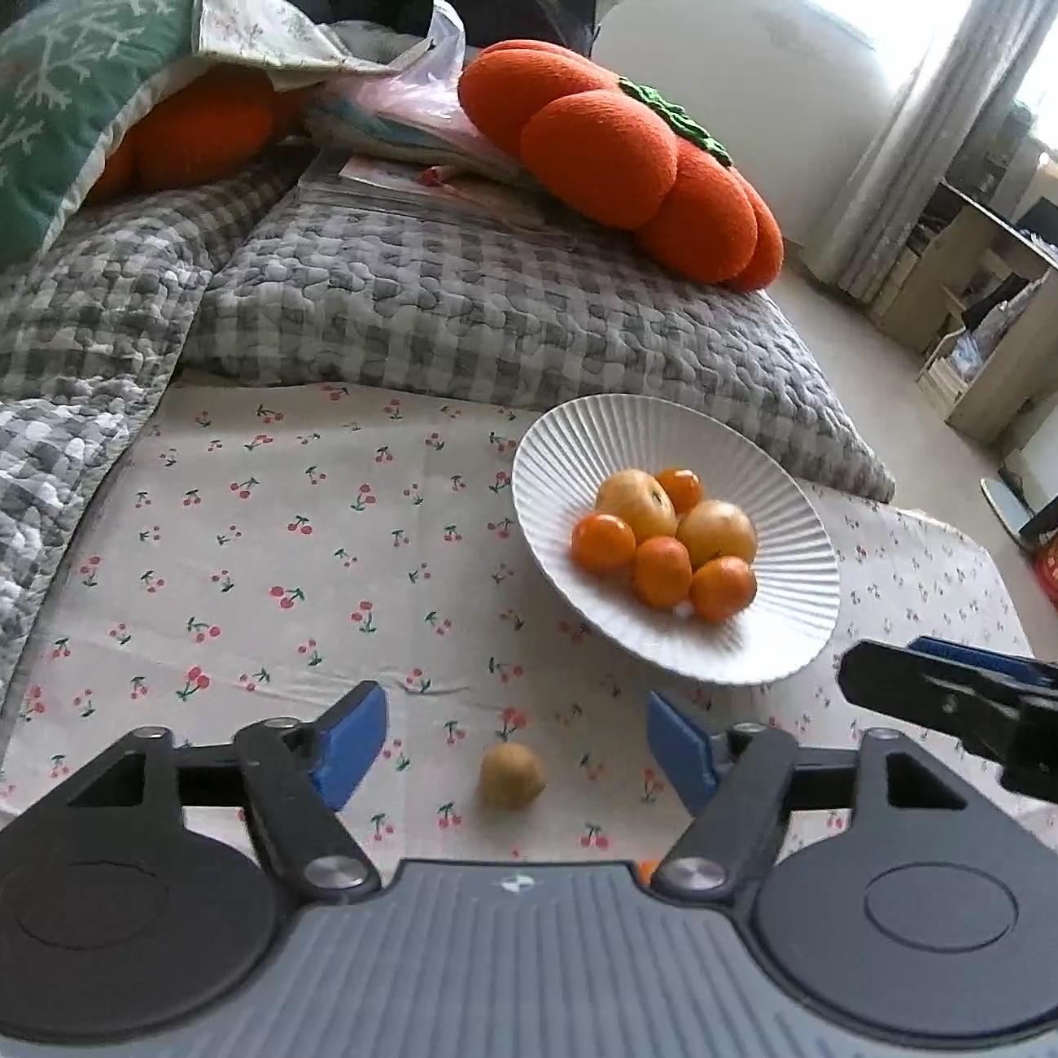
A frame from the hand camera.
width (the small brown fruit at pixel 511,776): 28mm
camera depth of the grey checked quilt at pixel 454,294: 387mm
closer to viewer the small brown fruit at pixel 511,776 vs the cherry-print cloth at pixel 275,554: the small brown fruit
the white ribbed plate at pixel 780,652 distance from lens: 305mm
